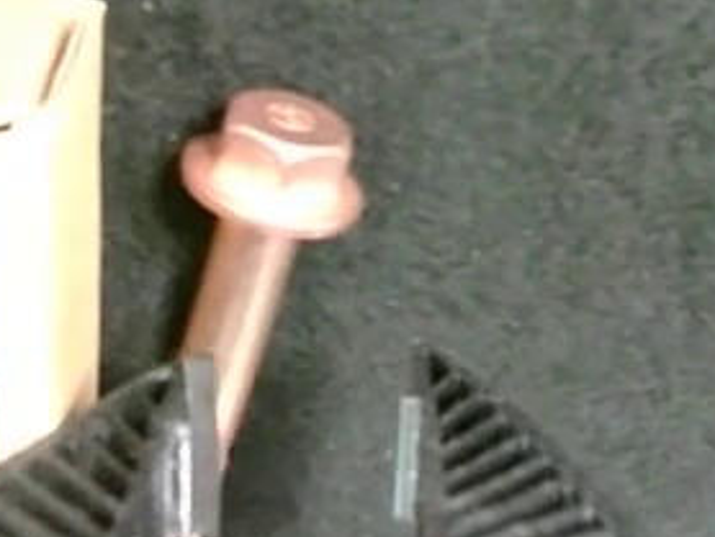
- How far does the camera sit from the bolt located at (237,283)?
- 141 millimetres, roughly.
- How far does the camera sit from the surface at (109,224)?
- 145 millimetres, roughly.
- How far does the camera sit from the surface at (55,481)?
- 99 millimetres, roughly.
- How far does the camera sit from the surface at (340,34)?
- 137 millimetres, roughly.
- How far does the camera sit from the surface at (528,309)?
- 161 millimetres, roughly.
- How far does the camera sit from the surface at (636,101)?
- 147 millimetres, roughly.
